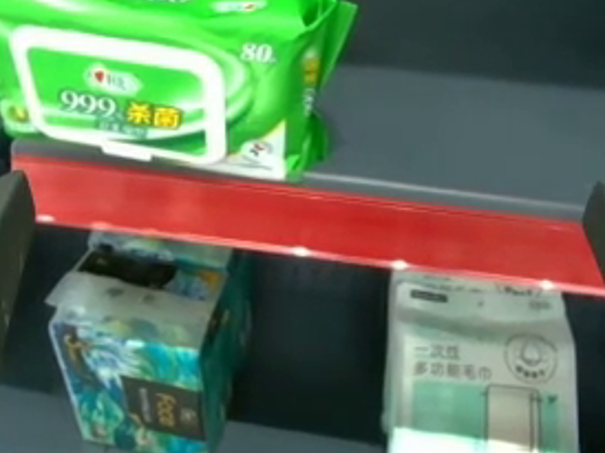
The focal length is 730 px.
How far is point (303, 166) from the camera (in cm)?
41.2
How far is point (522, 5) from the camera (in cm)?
56.4
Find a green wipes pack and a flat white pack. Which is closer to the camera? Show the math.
Green wipes pack: at (146, 47), depth ≈ 35.5 cm
Flat white pack: at (482, 403), depth ≈ 69.3 cm
Comparison: 35.5 < 69.3
Closer to the camera: green wipes pack
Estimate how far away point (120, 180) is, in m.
0.430
